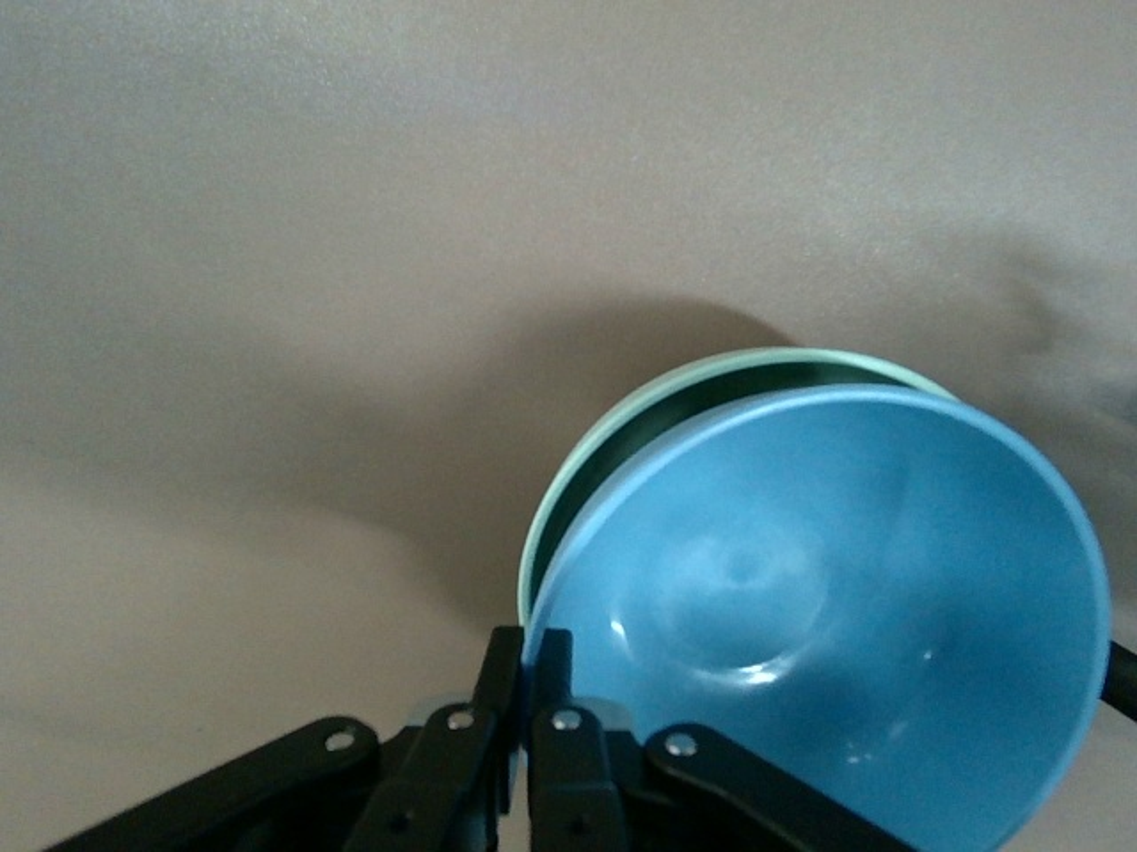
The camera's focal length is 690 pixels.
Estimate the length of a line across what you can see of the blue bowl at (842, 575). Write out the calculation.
Actual size ≈ 11.9 cm
Edges: (595, 490), (1099, 688)
Size in pixels = √((1099 − 595)² + (688 − 490)²) = 541 px
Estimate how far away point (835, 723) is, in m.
0.192
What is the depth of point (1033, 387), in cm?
21.7
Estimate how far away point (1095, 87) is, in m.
0.189
